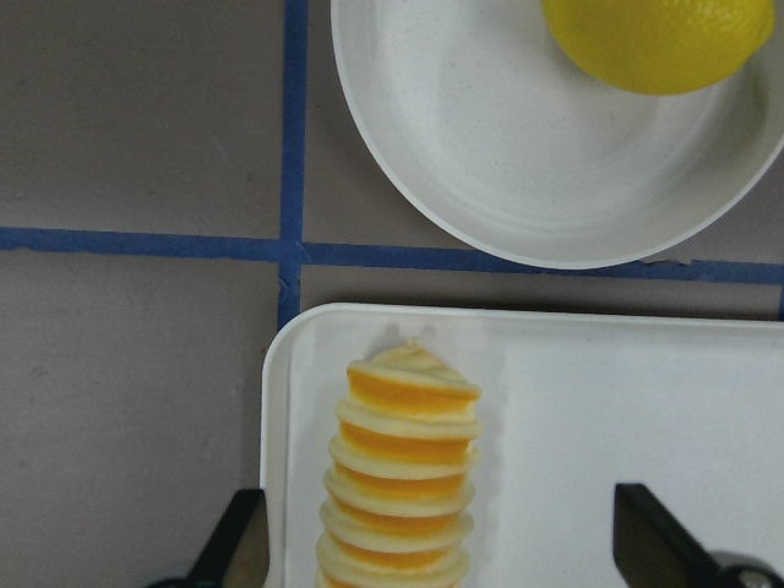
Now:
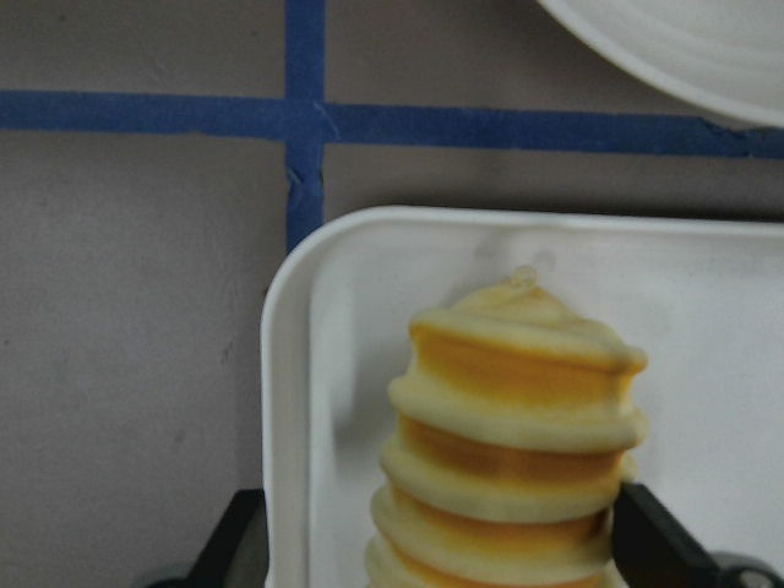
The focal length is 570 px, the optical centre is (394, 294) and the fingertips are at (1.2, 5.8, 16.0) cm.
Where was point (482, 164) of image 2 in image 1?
[393, 277]
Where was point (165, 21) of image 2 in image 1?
[212, 197]
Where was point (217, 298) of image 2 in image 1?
[233, 354]
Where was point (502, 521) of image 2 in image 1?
[391, 478]
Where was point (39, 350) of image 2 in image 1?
[115, 389]
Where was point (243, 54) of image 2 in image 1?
[256, 215]
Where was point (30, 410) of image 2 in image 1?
[104, 429]
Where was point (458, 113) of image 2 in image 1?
[378, 248]
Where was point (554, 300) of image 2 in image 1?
[429, 356]
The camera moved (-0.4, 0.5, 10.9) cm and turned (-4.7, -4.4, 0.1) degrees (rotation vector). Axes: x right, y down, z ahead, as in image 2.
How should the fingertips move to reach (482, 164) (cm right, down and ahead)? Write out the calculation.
Same point in image 1: (393, 277)
Lens distortion: small
Without the rotation = (393, 277) rotated by (4.7, 4.4, -0.1) degrees = (437, 230)
Shift in y = 230 − 164 = 66 px
Pixels from centre = 230 − 294 = -64 px
Depth = (focal length × move down − pixels from centre × move ahead) / shift = (570 × 0.5 − (-64) × 10.9) / 66 = (285 − (-697.6)) / 66 = 982.6 / 66 = 14.9 cm
Right of the camera = (x − centre x) × depth / focal length = (482 − 394) × 14.9 / 570 = 2.3 cm
Down from the camera = (y − centre y) × depth / focal length = (164 − 294) × 14.9 / 570 = -3.4 cm
From the fingertips = (right, down, depth) − fingertips = (2.3, -3.4, 14.9) − (1.2, 5.8, 16.0) = (1.1, -9.2, -1.1) cm
Would the fingertips close on that exact spot? no
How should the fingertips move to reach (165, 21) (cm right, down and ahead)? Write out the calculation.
Same point in image 1: (212, 197)
Lens distortion: small
Without the rotation = (212, 197) rotated by (4.7, 4.4, -0.1) degrees = (256, 151)
Shift in y = 151 − 21 = 130 px
Pixels from centre = 151 − 294 = -143 px
Depth = (focal length × move down − pixels from centre × move ahead) / shift = (570 × 0.5 − (-143) × 10.9) / 130 = (285 − (-1558.7)) / 130 = 1843.7 / 130 = 14.2 cm
Right of the camera = (x − centre x) × depth / focal length = (165 − 394) × 14.2 / 570 = -5.7 cm
Down from the camera = (y − centre y) × depth / focal length = (21 − 294) × 14.2 / 570 = -6.8 cm
From the fingertips = (right, down, depth) − fingertips = (-5.7, -6.8, 14.2) − (1.2, 5.8, 16.0) = (-6.9, -12.6, -1.8) cm
Would the fingertips close on that exact spot? no
